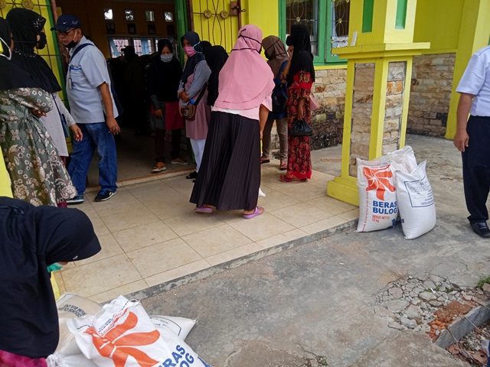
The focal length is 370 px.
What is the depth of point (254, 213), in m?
3.081
